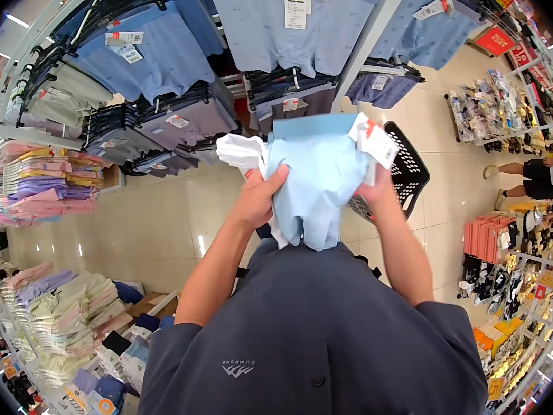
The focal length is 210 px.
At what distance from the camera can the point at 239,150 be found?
1.084ft

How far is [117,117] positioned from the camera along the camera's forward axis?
0.57 m

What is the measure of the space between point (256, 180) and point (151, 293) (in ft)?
5.50

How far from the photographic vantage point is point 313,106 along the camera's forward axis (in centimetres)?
66.4

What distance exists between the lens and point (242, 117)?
0.95m

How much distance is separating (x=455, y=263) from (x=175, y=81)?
88.59 inches

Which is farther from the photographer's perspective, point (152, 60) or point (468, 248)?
point (468, 248)

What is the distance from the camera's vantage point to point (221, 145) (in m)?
0.34

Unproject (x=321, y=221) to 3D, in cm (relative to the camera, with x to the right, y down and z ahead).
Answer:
(7.2, 2.3, 33.8)

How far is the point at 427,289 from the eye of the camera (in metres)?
0.29

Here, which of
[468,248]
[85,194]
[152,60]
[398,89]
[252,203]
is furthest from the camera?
[468,248]

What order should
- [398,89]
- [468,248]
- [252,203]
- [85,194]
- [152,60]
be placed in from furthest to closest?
1. [468,248]
2. [85,194]
3. [398,89]
4. [152,60]
5. [252,203]

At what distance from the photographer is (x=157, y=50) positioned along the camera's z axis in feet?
1.09

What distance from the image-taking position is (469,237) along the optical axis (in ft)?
4.22

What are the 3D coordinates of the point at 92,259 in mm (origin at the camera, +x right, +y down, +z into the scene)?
(-1557, 448, 1256)

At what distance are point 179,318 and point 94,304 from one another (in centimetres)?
100.4

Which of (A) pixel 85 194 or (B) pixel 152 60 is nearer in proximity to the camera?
(B) pixel 152 60

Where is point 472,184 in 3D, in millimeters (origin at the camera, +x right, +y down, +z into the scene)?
(1748, -200, 1270)

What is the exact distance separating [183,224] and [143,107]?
1.04m

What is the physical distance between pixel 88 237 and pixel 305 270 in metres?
1.86

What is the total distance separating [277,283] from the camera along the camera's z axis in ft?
1.02

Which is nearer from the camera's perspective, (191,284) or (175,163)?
(191,284)

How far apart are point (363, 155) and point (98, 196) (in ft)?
4.58
